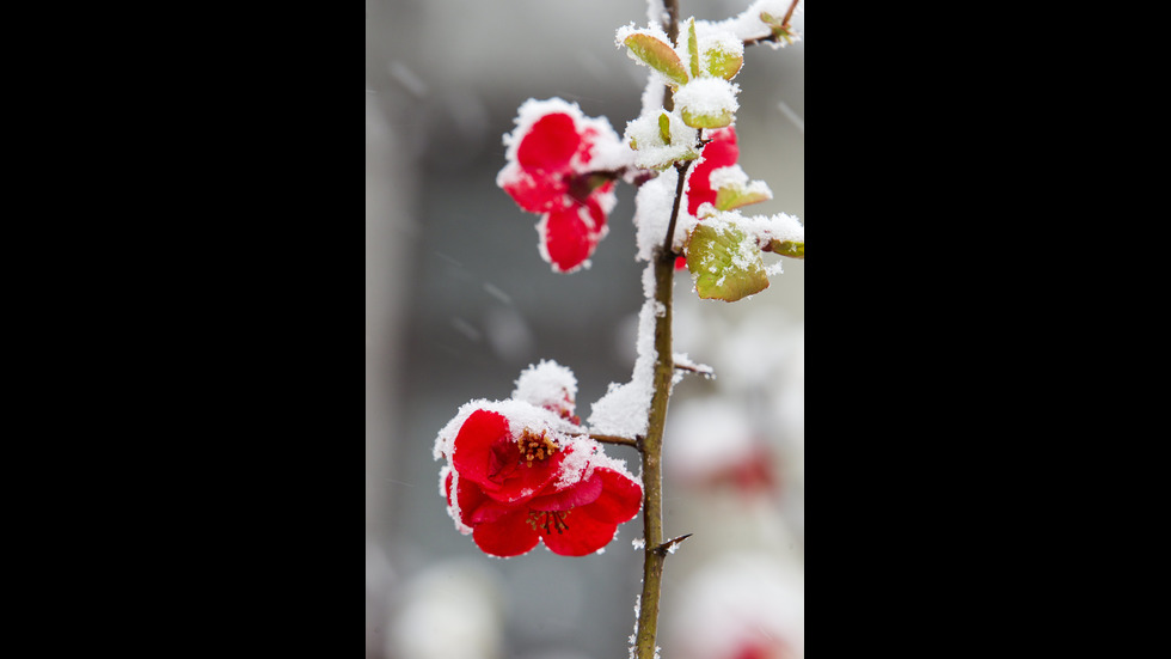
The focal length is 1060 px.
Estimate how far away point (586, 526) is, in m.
0.219
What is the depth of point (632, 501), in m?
0.206
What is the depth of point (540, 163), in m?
0.242
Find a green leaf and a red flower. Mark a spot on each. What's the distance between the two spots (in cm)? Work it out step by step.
Green leaf: pixel (724, 263), depth ≈ 19.6 cm
Red flower: pixel (534, 490), depth ≈ 19.7 cm
Difference across the image ≈ 5.5 cm
Depth difference = 19.7 − 19.6 = 0.1 cm
Distance = √(difference across the image² + depth difference²) = √(5.5² + 0.1²) = 5.5 cm
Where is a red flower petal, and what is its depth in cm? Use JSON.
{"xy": [500, 459], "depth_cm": 20.3}
